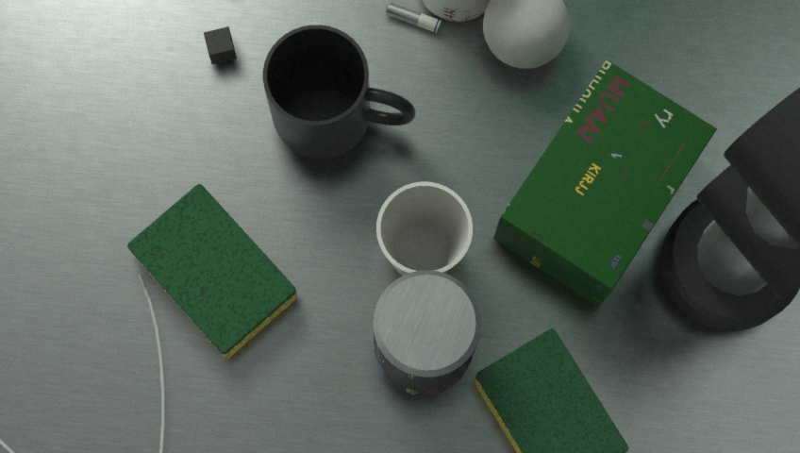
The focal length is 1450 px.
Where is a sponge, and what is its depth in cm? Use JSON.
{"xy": [213, 270], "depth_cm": 107.8}
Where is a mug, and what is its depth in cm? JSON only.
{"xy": [323, 91], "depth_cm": 113.5}
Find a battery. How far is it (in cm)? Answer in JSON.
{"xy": [413, 17], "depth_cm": 114.4}
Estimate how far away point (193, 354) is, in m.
1.09
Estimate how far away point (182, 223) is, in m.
1.09
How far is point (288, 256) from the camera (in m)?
1.11
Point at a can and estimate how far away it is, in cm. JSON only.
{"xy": [425, 331], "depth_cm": 98.4}
